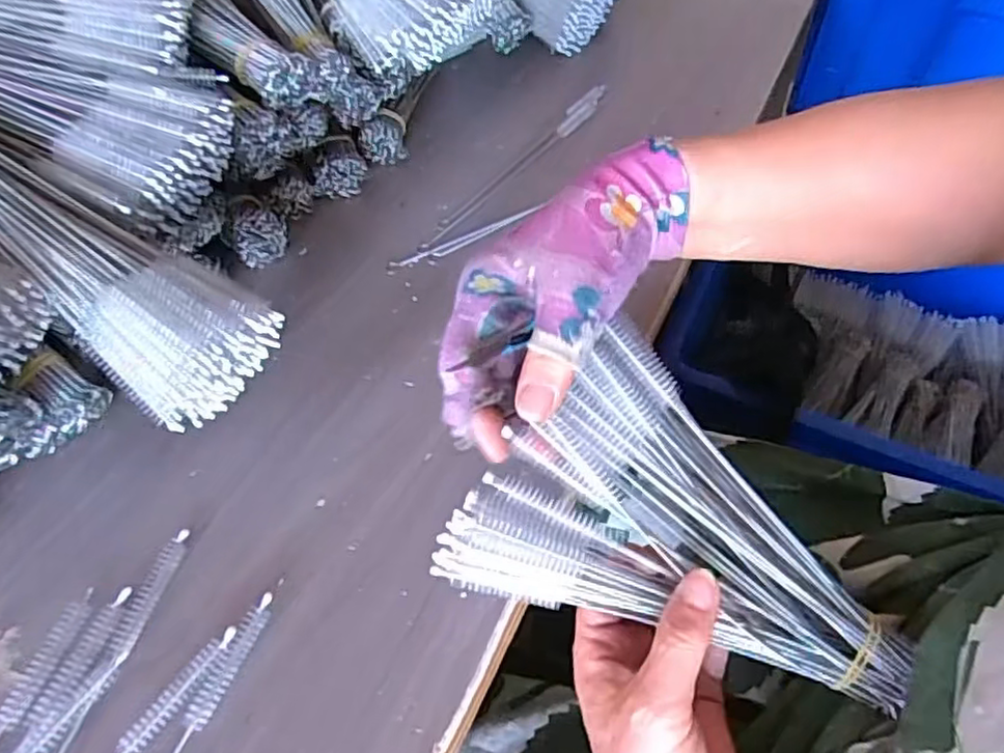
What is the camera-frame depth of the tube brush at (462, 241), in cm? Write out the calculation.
Opposite edges: (393, 270), (605, 87)
Physical span across the view ≈ 22.3 cm
Span in pixels = sqrt((605 - 393)^2 + (270 - 87)^2) = 280 px
Focal length ≈ 690 px
Distance = focal length * physical span / span in pixels = 690 * 22.3 / 280 = 55.0 cm
